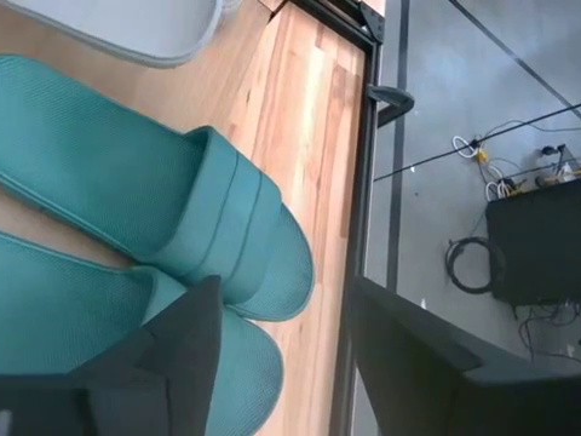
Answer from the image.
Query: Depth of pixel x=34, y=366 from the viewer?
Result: 188mm or so.
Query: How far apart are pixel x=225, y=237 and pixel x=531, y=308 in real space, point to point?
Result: It's about 2779mm.
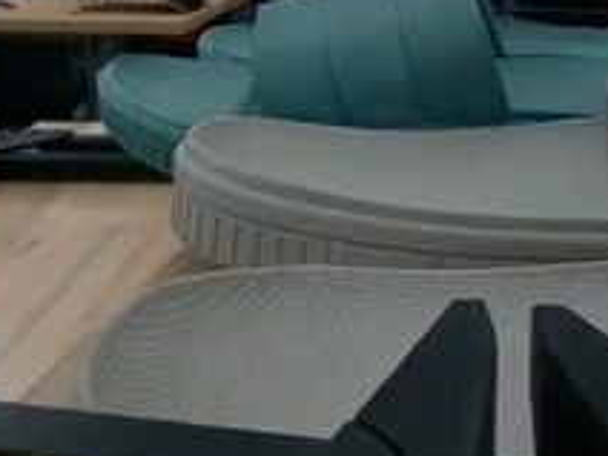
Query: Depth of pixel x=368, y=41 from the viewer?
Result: 296mm or so.
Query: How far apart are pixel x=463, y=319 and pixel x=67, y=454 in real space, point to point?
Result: It's about 58mm.
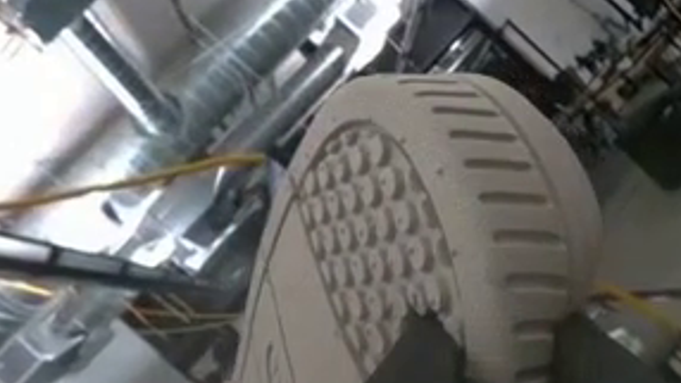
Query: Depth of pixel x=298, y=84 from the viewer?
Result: 5777mm or so.
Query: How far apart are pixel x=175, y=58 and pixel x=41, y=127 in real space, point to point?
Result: It's about 1095mm.
